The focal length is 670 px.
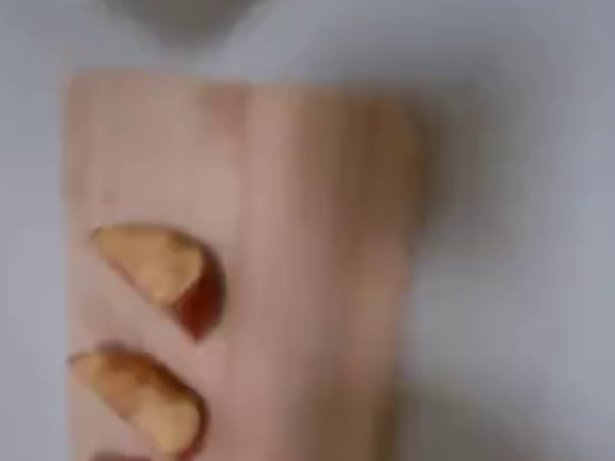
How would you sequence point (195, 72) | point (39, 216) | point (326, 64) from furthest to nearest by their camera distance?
1. point (39, 216)
2. point (195, 72)
3. point (326, 64)

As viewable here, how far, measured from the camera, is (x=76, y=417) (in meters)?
0.25

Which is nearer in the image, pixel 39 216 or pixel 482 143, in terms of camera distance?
pixel 482 143

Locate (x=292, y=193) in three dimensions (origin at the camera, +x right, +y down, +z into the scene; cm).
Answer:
(-0.4, -0.9, 17.3)

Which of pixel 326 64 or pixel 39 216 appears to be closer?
pixel 326 64

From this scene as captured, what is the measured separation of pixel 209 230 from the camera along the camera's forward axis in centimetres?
19.2

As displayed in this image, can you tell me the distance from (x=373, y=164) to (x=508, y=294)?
0.04 metres

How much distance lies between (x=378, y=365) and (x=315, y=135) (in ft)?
0.19

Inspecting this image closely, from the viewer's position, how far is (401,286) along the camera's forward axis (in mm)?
159

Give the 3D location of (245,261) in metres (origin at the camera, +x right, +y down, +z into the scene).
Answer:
(-0.017, 0.008, 0.184)

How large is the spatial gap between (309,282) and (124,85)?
8.9 centimetres

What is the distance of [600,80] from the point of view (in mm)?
133

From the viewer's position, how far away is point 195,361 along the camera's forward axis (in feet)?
0.65

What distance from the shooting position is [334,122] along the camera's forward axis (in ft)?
0.54

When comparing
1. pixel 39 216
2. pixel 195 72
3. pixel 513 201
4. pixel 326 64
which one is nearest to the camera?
pixel 513 201

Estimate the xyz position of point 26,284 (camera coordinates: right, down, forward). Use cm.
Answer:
(-12.4, 2.2, 28.5)

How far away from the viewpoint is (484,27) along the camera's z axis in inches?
5.75

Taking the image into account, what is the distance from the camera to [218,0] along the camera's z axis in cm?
19.4

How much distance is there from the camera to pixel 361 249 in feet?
0.53

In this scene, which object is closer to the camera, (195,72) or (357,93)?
(357,93)

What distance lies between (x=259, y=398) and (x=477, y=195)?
0.08 metres

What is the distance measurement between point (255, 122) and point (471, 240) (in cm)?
6.4

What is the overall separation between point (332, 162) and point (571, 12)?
2.15 inches
